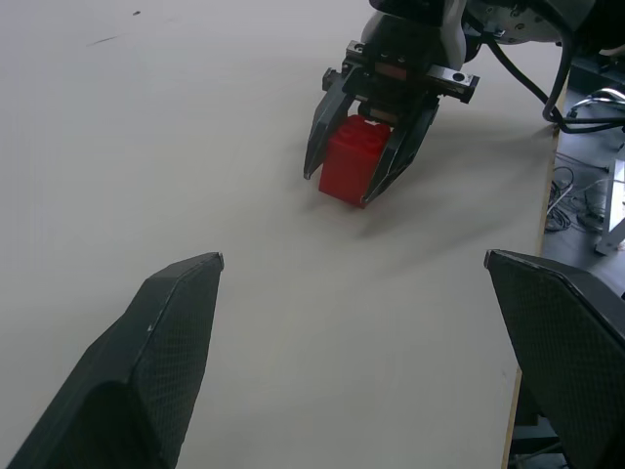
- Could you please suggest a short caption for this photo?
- Robot gripper holding a red block
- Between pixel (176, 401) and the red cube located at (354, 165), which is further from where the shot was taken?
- the red cube located at (354, 165)
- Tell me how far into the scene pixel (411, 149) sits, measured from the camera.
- ~0.212 m
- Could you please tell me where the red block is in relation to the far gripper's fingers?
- The red block is between the two dark fingers of the far gripper.
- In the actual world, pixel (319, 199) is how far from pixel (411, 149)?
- ~0.059 m
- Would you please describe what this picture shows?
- Seen from between a gripper's dark fingers, another robotic gripper holds a red block over a pale tabletop, with cables and a grey floor visible at the right.
